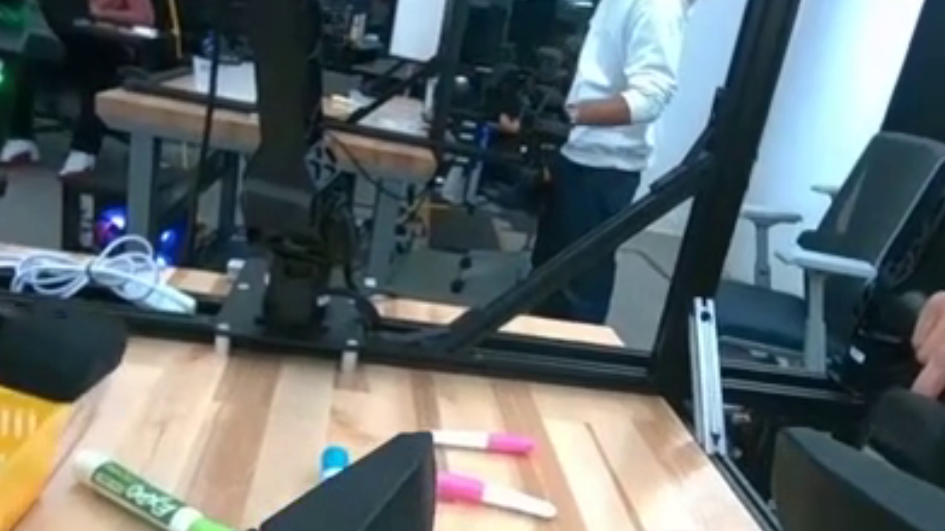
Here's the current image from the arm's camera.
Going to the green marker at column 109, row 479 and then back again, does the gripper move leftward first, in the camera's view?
Yes
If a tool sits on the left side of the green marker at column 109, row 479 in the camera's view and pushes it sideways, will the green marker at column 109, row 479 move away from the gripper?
No
